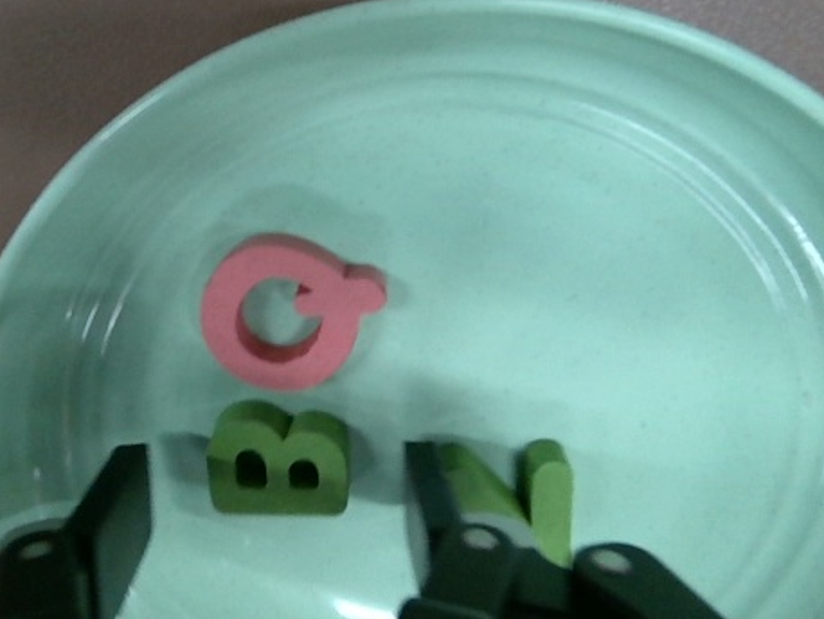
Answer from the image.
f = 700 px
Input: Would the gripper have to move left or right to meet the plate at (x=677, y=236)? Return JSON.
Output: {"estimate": "right"}
